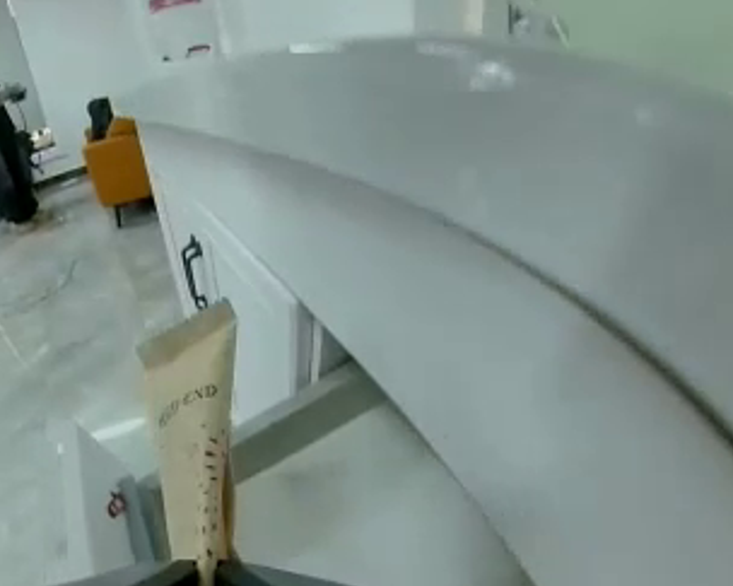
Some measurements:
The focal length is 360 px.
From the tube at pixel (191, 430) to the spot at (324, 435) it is 7.8 in.
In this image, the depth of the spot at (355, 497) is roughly 9.6 in.
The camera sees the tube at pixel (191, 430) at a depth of 3.8 in.
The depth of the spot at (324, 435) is 11.0 in.
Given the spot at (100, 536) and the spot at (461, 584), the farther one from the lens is the spot at (461, 584).
